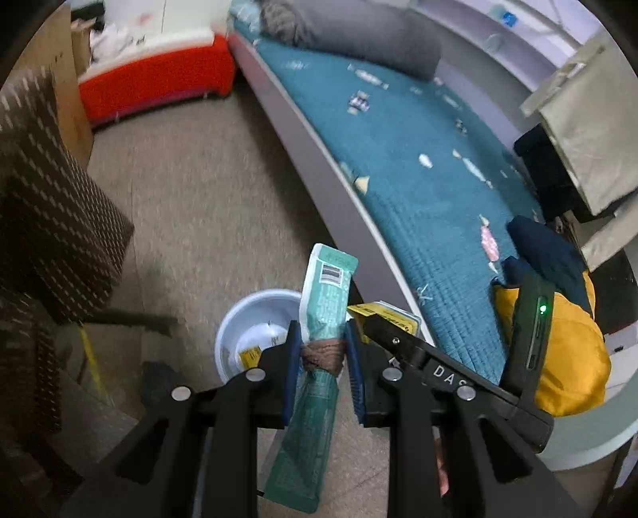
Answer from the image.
quick q: the surface at (280,372) farther from cam than the surface at (224,459)?
Answer:
Yes.
hey which is further back, the green wrapper at (319,319) or the surface at (163,204)
Answer:
The surface at (163,204).
hey which is further back, the surface at (256,120) or the surface at (390,71)
Answer:
The surface at (256,120).
need distance the green wrapper at (319,319) to the surface at (431,106)
[millimeters]
Answer:
1032 mm.
